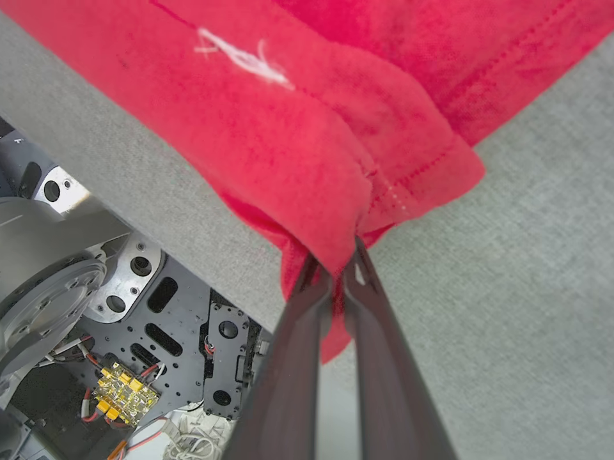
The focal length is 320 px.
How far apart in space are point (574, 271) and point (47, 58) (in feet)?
0.733

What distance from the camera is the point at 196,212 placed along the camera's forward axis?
141mm

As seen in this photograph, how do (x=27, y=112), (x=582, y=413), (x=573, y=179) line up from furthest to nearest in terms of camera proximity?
(x=27, y=112) → (x=582, y=413) → (x=573, y=179)

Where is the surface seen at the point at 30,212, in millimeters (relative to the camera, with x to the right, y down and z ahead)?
(-275, -18, 324)

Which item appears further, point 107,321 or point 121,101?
point 107,321

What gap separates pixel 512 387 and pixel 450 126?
11.2 centimetres

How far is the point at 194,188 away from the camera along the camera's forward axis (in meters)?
0.136

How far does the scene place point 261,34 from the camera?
101 millimetres

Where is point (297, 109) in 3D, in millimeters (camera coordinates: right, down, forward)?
(-3, -39, 103)

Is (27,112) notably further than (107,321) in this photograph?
No

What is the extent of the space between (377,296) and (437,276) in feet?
0.178

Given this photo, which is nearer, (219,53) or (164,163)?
(219,53)

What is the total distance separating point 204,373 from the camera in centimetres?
39.9

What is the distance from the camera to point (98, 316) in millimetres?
397

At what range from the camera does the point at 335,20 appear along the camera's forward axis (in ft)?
0.316

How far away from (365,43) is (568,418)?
6.72 inches

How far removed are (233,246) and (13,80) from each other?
11.9 centimetres

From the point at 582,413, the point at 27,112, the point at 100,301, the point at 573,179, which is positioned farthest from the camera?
the point at 100,301

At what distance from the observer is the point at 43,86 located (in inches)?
5.35

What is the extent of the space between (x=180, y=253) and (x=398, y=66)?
12.3 centimetres

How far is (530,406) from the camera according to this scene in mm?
125

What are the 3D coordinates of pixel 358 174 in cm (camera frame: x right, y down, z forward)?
(1.7, -1.8, 10.1)

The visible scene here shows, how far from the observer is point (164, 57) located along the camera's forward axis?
11.4 centimetres
